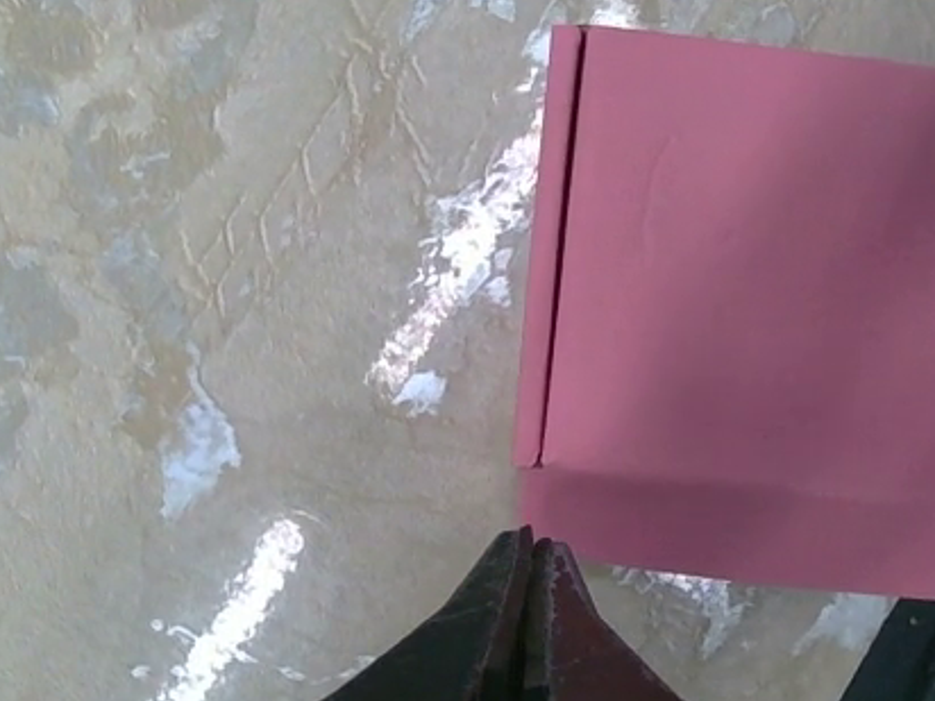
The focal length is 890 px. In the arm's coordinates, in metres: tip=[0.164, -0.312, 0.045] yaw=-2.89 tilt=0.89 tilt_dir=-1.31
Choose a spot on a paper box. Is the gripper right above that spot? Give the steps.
Paper box: at (843, 293)
Spot straight below the gripper: (539, 536)
Offset right in the image ≈ 0.055 m
Offset up in the image ≈ 0.047 m
Image right, in the arm's axes = (cos(yaw), sin(yaw)) = (cos(-2.89), sin(-2.89)) = (-0.969, -0.249)
Image up, in the arm's axes = (-sin(yaw), cos(yaw)) = (0.249, -0.969)
Move = offset right × image right + offset up × image up = 0.055 × (-0.969, -0.249) + 0.047 × (0.249, -0.969) = (-0.042, -0.059) m
Target = tip + move = (0.164, -0.312) + (-0.042, -0.059) = (0.122, -0.371) m
Distance to move = √((-0.042)² + (-0.059)²) = 0.072 m
Lined up (within 0.02 m)? 0.072 ≥ 0.02, so no
